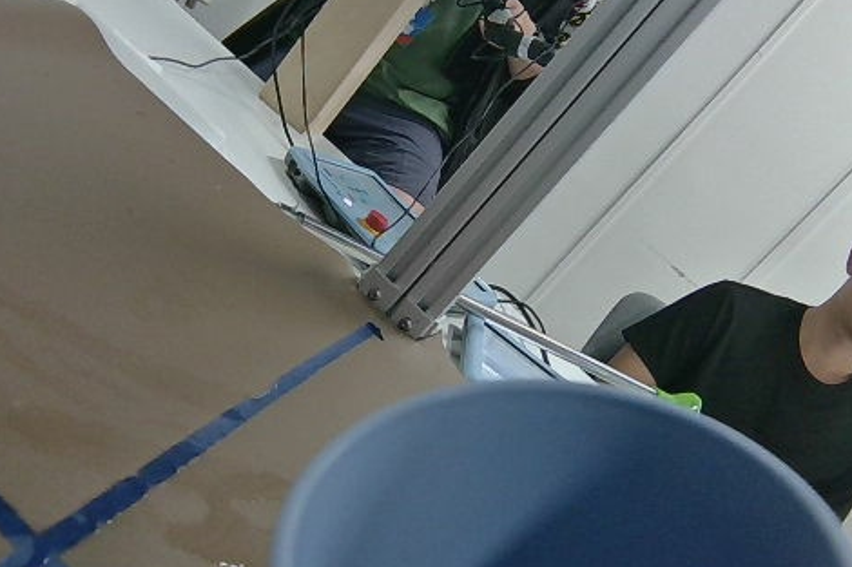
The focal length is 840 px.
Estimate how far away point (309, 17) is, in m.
1.477
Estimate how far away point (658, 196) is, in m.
2.463
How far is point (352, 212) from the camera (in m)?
1.028
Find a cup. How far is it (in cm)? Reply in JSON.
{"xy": [562, 558], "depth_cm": 15.9}
